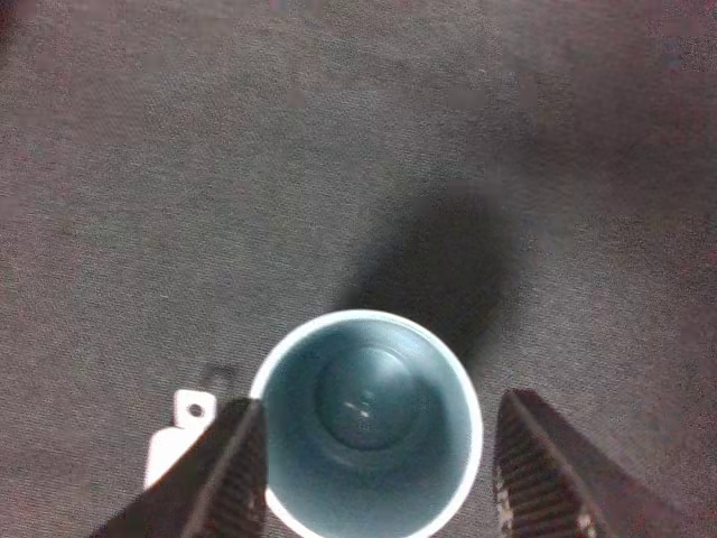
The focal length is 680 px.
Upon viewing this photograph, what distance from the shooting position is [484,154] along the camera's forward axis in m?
0.305

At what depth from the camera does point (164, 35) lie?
307mm

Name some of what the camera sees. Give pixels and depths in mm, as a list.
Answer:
- cup (368, 420): 297 mm

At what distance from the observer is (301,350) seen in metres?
0.240

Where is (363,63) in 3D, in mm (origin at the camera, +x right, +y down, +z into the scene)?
(-1, -94, 306)

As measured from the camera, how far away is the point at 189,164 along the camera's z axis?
304mm

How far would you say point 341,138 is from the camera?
0.999 feet

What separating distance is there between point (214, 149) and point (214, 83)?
0.098 feet

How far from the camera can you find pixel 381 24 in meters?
0.307

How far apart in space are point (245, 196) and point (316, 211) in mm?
32

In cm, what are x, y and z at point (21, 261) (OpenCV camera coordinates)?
(-15.2, -0.5, 30.3)

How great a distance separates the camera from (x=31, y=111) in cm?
30.6

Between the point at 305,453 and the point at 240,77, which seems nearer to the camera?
the point at 305,453

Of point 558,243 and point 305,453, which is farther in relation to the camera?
point 558,243

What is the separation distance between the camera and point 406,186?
304 mm

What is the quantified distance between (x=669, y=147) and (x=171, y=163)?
8.74 inches

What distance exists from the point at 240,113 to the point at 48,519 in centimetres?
19.6
